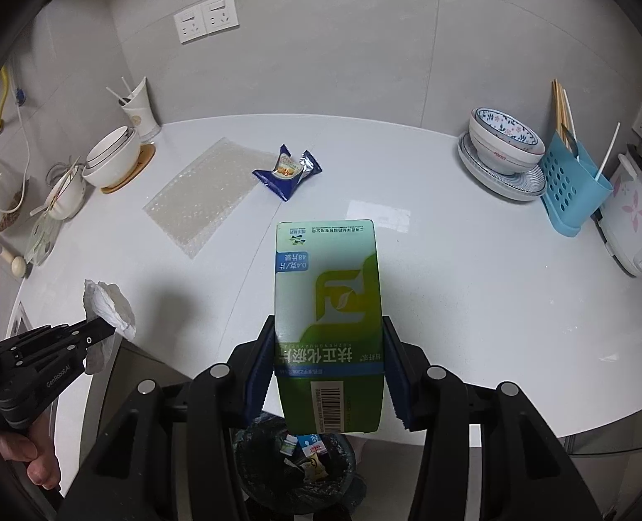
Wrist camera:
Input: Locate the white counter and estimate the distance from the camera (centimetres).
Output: (470, 301), 26.7cm
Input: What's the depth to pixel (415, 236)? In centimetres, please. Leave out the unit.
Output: 32.2
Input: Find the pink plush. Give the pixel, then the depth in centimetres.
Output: Not visible
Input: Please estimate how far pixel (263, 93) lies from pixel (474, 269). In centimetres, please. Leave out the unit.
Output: 55.2
